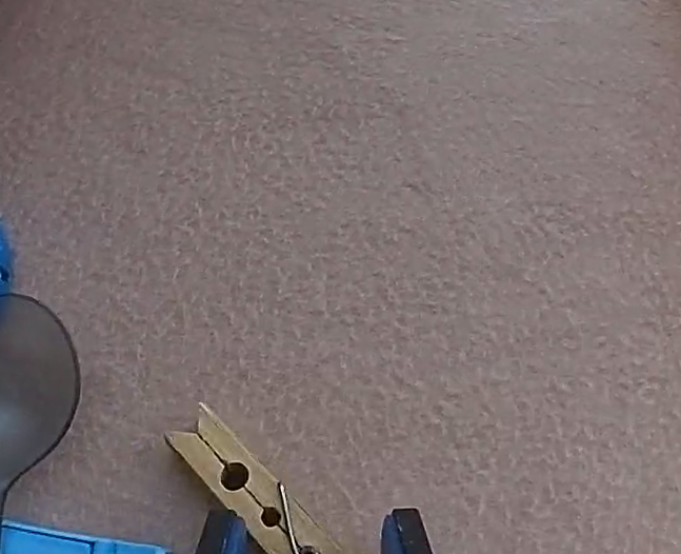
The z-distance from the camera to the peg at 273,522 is 13.0 centimeters.
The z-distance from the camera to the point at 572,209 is 16.7 centimeters.
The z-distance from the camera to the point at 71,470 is 13.6 centimeters.
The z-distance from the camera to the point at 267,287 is 15.5 centimeters.
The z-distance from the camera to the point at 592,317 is 15.4 centimeters.
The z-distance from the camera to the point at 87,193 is 16.6 centimeters.
